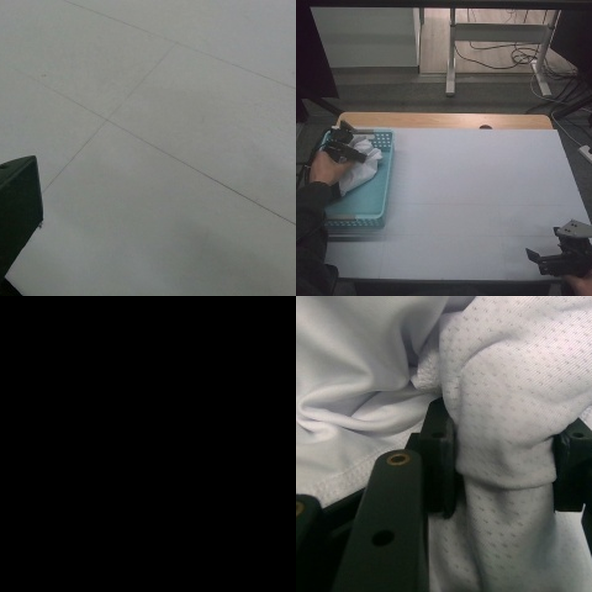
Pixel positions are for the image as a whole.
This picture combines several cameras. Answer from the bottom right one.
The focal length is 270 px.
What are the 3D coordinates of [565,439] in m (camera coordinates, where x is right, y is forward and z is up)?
(0.037, 0.077, 0.001)

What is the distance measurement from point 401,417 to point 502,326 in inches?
1.96

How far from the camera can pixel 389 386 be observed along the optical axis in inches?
3.98

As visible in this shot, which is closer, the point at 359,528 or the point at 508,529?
the point at 359,528

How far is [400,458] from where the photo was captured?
0.081 m

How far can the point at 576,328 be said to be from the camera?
0.073 m

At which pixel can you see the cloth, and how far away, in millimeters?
(506, 420), 75 millimeters

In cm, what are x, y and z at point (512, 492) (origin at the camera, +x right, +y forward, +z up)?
(2.1, 7.9, -1.5)

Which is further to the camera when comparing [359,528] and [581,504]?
[581,504]

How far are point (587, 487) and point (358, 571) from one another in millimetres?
68

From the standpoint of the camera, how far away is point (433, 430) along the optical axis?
0.084m

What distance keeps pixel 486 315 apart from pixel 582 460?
0.168 feet

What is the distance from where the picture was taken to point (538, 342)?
0.241 ft

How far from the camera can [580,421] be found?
0.272ft

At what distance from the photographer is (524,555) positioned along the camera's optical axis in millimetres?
79

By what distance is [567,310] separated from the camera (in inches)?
2.87
